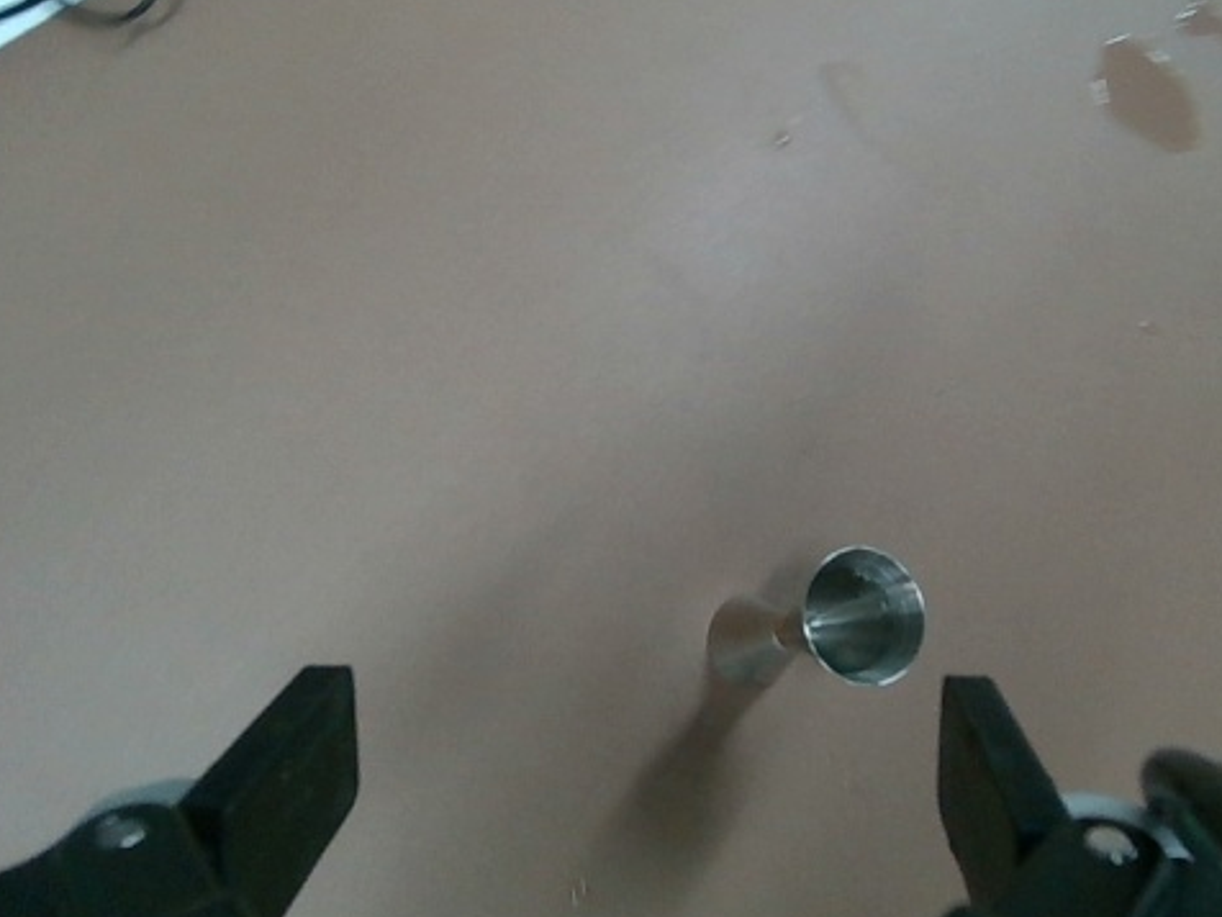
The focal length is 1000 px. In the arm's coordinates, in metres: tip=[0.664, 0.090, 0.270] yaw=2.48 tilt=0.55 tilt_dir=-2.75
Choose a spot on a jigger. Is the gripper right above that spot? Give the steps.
Jigger: pixel (863, 617)
Spot straight below the gripper: (500, 738)
Offset right in the image ≈ 0.122 m
Offset up in the image ≈ 0.039 m
Image right, in the arm's axes = (cos(yaw), sin(yaw)) = (cos(2.48), sin(2.48)) = (-0.789, 0.614)
Image up, in the arm's axes = (-sin(yaw), cos(yaw)) = (-0.614, -0.789)
Move = offset right * image right + offset up * image up = 0.122 * (-0.789, 0.614) + 0.039 * (-0.614, -0.789) = (-0.120, 0.044) m
Target = tip + move = (0.664, 0.090) + (-0.120, 0.044) = (0.544, 0.134) m
Length of the move = sqrt((-0.120)^2 + 0.044^2) = 0.128 m
Lined up (within 0.02 m)? 0.128 >= 0.02, so no
